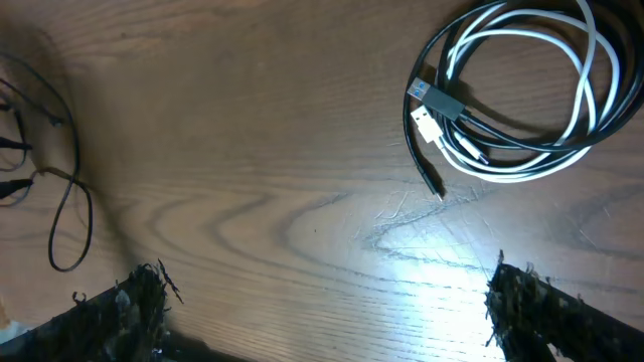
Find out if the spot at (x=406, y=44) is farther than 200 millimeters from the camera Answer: Yep.
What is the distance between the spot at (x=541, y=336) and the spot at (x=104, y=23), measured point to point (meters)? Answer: 0.507 meters.
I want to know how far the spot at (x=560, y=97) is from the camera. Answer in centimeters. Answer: 20.6 centimeters.
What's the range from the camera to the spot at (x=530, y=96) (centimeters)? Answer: 21.3 centimeters.
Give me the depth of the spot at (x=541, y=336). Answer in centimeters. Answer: 7.2 centimeters.
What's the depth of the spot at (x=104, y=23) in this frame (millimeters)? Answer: 398 millimeters.
